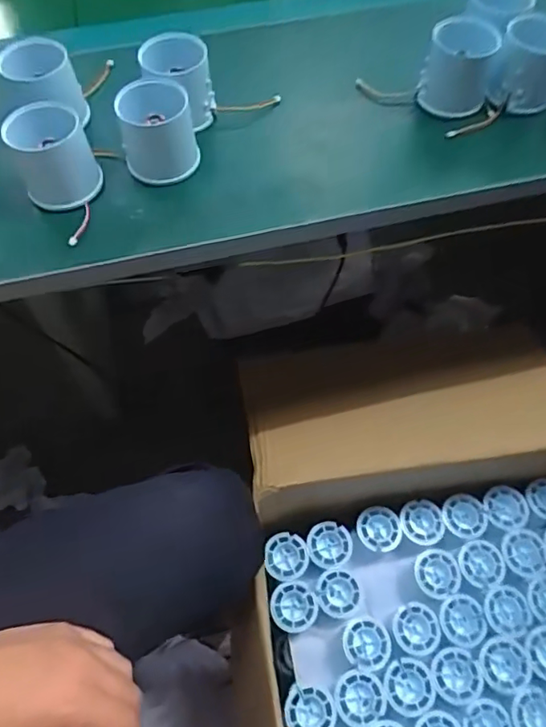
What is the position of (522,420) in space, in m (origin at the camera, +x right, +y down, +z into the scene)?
(0.299, 0.068, 0.657)

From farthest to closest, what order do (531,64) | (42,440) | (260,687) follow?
(42,440), (260,687), (531,64)

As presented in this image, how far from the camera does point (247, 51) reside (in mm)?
561

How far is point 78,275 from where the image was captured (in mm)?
386

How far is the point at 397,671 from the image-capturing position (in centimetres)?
62.3

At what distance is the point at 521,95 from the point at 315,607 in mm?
561

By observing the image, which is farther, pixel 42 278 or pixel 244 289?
pixel 244 289

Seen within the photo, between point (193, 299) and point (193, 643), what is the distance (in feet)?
2.272

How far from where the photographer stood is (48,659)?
34.8 centimetres

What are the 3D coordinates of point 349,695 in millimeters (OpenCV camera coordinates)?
(85, 370, 611)

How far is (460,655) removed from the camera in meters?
0.627

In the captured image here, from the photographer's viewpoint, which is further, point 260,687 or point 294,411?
point 294,411

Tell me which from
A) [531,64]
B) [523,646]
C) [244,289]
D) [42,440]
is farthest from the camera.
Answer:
[244,289]

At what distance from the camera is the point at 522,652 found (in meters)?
0.631

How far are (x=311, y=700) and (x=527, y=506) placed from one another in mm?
363

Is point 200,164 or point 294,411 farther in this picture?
point 294,411

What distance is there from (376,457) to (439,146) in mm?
335

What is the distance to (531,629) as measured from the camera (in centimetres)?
64.2

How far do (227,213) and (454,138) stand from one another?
196 millimetres

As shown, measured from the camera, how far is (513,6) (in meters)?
0.440

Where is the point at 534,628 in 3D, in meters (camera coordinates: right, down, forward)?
(0.306, 0.311, 0.643)

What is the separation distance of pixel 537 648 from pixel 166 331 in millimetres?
932

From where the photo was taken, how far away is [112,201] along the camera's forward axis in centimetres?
41.7
